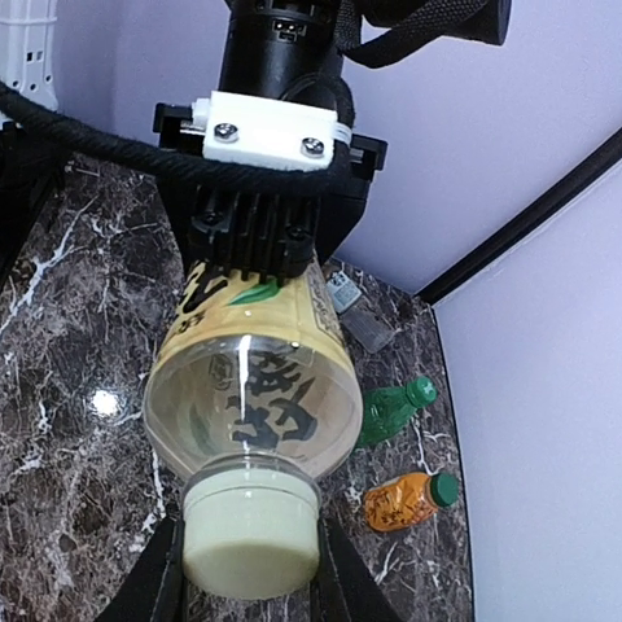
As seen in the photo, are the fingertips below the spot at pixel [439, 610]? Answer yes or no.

No.

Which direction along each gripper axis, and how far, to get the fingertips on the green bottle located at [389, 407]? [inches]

The fingertips will meet the green bottle located at [389, 407] after a gripper-frame move of 5.9 in to the right, 8.0 in down and 12.2 in forward.

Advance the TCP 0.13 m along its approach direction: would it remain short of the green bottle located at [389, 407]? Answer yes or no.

Yes.

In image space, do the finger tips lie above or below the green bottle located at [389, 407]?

In the picture, the finger tips are below the green bottle located at [389, 407].

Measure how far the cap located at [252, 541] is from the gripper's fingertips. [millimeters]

The fingertips are 19 mm from the cap located at [252, 541].

